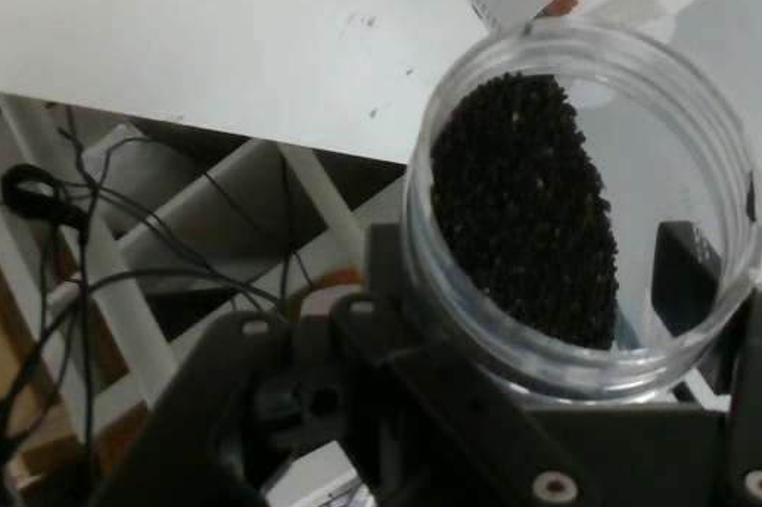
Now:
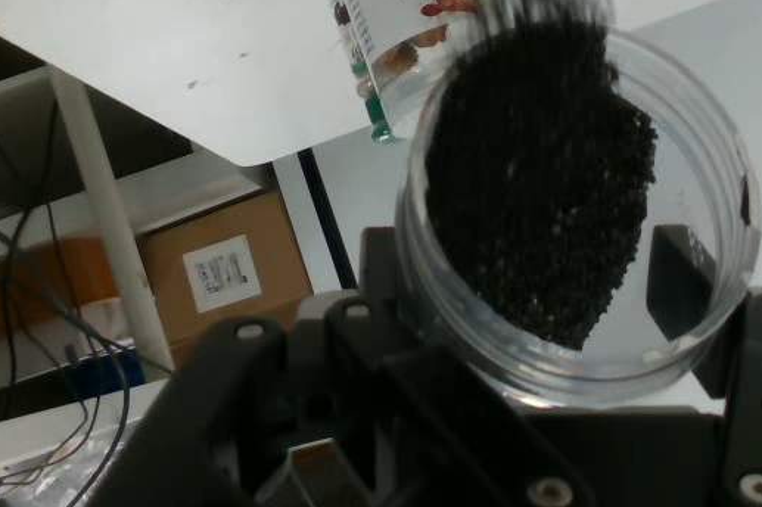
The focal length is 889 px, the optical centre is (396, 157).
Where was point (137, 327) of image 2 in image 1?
hidden
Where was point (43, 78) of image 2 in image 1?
[263, 145]
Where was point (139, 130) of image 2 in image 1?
[357, 163]
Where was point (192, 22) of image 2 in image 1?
[348, 60]
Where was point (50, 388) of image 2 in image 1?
hidden
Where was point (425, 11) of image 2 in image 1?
out of view
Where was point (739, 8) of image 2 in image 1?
out of view
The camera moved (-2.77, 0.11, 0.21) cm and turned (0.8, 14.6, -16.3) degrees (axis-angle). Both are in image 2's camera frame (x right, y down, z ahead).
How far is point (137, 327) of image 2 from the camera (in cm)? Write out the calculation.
In image 1: hidden, so can't triangulate
Estimated depth: about 113.8 cm
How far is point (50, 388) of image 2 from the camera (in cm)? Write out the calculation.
In image 1: hidden, so can't triangulate
Estimated depth: about 121.8 cm
